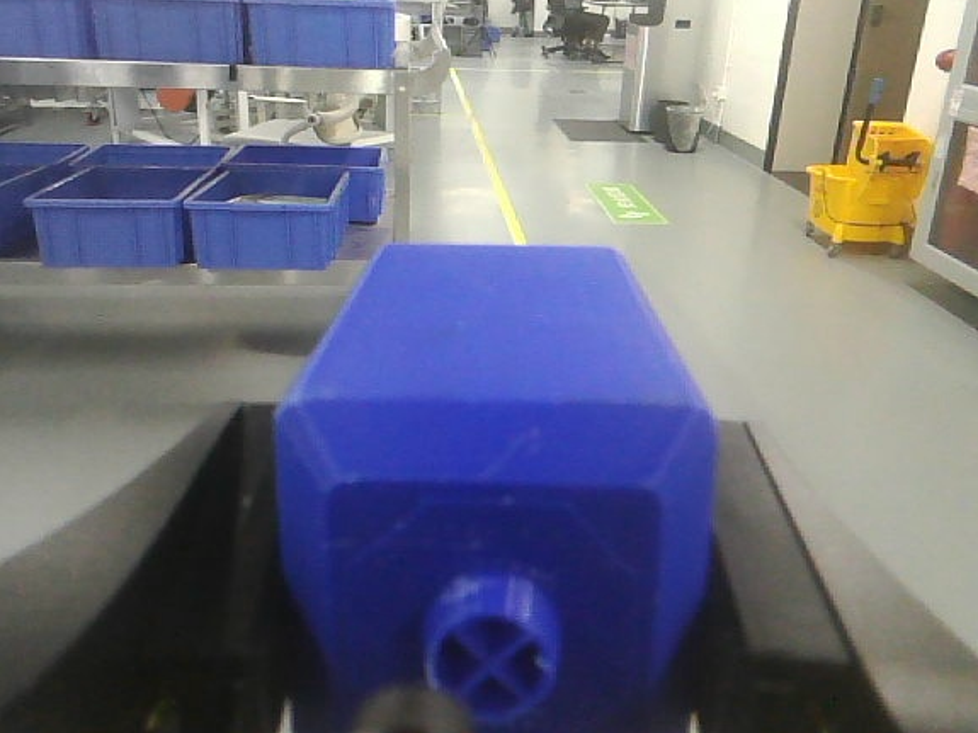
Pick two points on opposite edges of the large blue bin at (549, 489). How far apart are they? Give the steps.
Actual size ≈ 4.2 cm
Opposite edges: (279, 489), (711, 489)
Apparent size = 711 − 279 = 432 px
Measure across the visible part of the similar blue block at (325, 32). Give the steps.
Actual size ≈ 32.1 cm
Opposite edges: (249, 32), (393, 32)
Apparent size = 393 − 249 = 144 px
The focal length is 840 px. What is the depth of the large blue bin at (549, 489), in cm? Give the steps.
Distance = focal length × actual size / apparent size = 840 × 4.2 / 432 = 8.2 cm
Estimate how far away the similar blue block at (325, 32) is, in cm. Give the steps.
Distance = focal length × actual size / apparent size = 840 × 32.1 / 144 = 187.2 cm
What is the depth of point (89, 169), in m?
2.219
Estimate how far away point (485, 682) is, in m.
0.080
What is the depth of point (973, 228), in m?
2.894
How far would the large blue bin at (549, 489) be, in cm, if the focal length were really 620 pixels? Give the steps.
Distance = focal length × actual size / apparent size = 620 × 4.2 / 432 = 6.0 cm
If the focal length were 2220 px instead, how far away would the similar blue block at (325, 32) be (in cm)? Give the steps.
Distance = focal length × actual size / apparent size = 2220 × 32.1 / 144 = 494.9 cm
